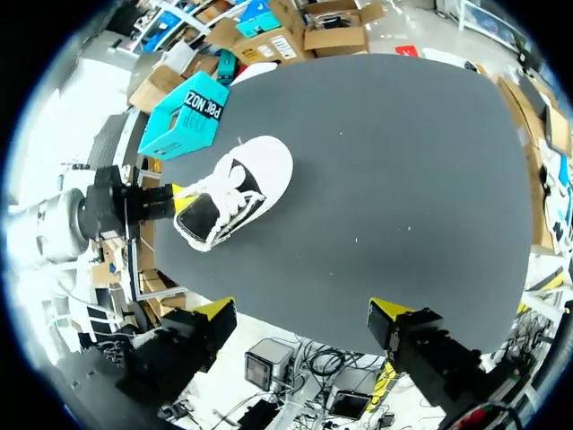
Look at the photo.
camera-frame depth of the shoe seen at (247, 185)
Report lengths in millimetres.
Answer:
Approx. 247 mm.
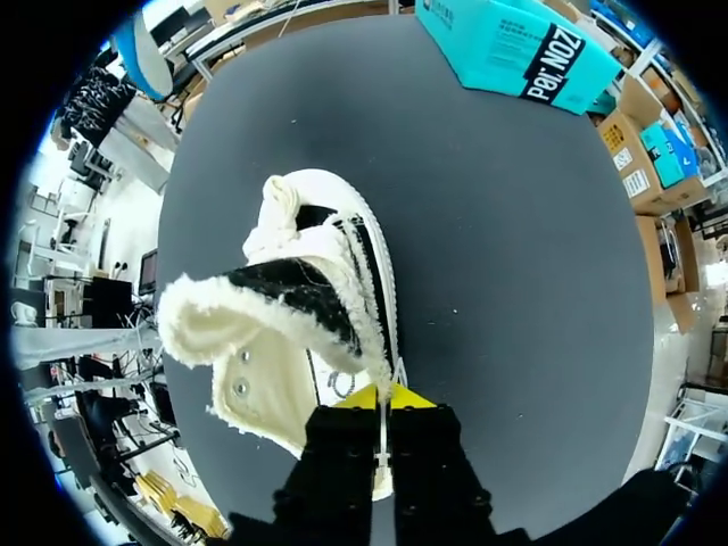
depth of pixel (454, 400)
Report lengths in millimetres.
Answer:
Approx. 182 mm.
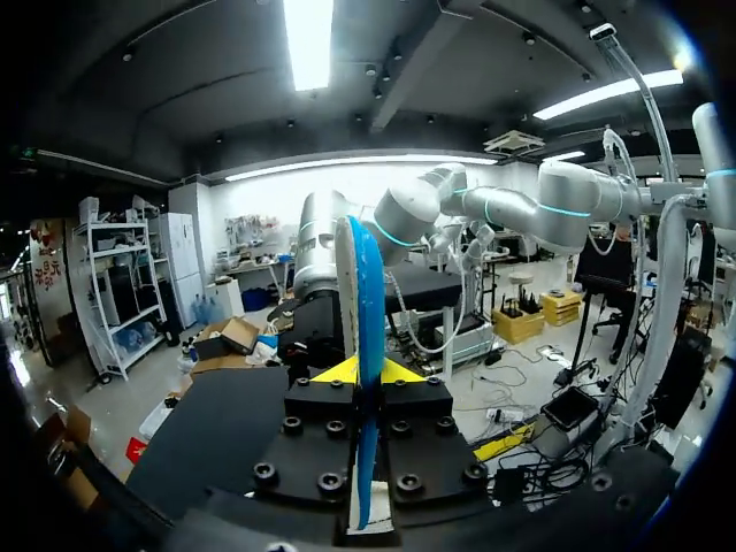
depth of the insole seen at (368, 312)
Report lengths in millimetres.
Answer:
Approx. 92 mm.
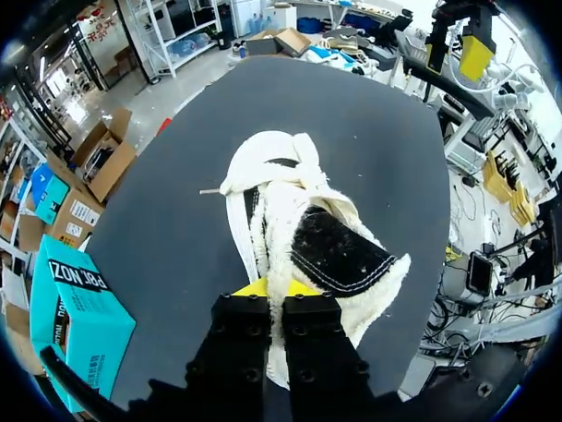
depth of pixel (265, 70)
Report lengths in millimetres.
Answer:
Approx. 496 mm.
